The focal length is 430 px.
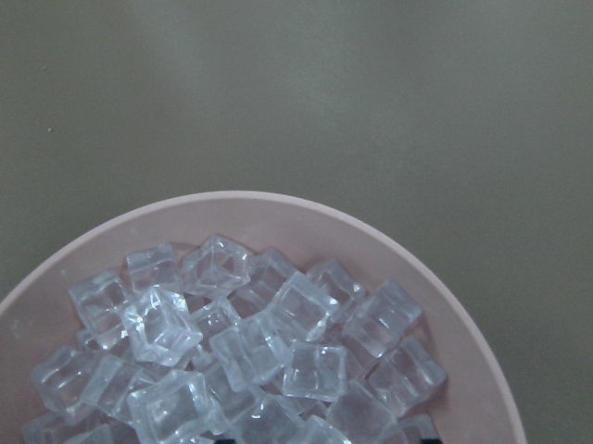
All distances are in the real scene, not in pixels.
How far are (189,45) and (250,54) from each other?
48mm

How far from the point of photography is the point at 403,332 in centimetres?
18.6

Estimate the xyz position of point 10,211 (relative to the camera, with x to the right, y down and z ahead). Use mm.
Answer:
(-187, -9, 281)

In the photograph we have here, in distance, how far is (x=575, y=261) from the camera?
27.7 cm

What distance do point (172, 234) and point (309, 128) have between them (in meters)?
0.156

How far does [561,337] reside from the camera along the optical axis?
0.847 ft

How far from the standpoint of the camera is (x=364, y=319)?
187 mm

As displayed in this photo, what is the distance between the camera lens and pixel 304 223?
0.638ft

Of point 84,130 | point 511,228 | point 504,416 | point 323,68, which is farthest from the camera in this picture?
point 323,68

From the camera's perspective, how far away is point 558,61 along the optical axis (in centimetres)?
33.9

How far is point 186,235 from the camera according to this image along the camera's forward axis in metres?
0.193

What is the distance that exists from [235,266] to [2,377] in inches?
3.85

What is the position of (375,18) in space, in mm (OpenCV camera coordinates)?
(64, -168, 351)

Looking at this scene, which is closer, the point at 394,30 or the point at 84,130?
the point at 84,130

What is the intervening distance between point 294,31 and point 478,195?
191 mm

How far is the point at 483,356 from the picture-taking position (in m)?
0.177

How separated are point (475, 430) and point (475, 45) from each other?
29.1 cm

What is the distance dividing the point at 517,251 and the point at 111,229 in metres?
0.242

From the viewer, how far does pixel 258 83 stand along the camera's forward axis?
324mm

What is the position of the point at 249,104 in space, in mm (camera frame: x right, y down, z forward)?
(-35, -89, 317)

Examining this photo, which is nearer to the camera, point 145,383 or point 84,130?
point 145,383

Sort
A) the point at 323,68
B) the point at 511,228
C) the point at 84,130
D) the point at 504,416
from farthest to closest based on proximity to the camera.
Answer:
the point at 323,68 > the point at 84,130 > the point at 511,228 > the point at 504,416

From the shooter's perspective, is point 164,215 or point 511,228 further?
point 511,228
